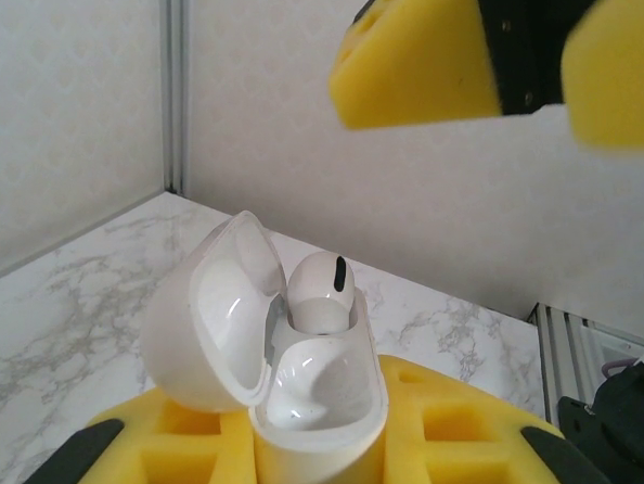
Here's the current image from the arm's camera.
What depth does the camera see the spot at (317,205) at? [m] Depth: 0.806 m.
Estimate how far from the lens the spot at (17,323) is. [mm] Depth: 491 mm.
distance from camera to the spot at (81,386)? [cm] Somewhere near 43.7 cm.
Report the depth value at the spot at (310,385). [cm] It's about 7.2 cm away.
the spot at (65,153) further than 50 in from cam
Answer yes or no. no
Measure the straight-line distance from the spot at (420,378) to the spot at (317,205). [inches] Approximately 28.9 in.
